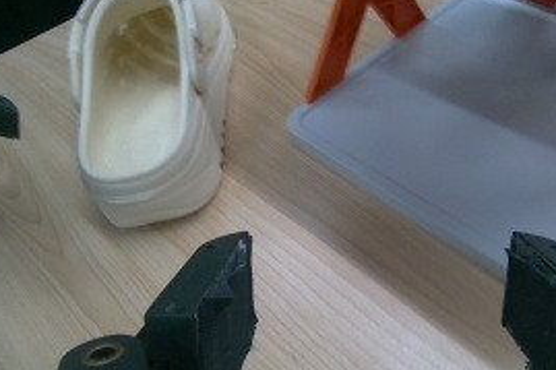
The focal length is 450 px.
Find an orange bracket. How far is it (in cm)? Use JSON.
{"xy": [406, 19], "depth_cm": 37.9}
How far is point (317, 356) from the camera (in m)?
0.24
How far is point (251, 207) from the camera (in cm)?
30.9
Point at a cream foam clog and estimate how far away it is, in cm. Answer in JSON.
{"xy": [149, 36], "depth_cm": 40.5}
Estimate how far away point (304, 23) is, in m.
0.44
